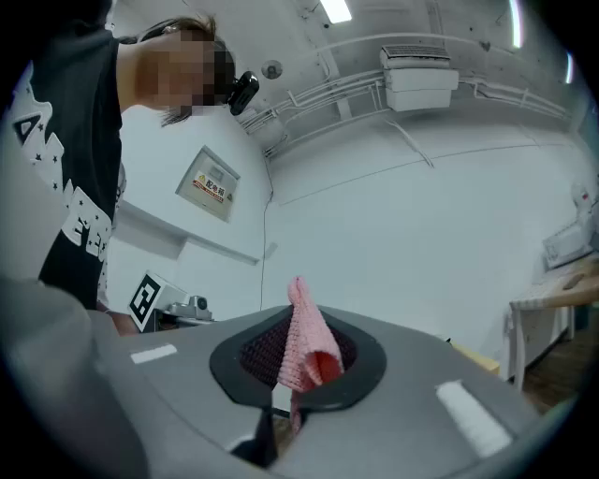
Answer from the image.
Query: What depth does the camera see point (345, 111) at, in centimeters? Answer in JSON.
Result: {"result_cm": 148.9}
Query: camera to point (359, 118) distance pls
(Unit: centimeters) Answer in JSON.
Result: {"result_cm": 147.4}
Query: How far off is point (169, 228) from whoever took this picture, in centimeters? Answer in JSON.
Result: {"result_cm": 68.7}
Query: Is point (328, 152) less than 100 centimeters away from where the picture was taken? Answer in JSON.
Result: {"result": false}
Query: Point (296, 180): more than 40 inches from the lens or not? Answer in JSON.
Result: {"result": true}
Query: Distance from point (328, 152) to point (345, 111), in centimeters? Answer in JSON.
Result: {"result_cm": 70.0}
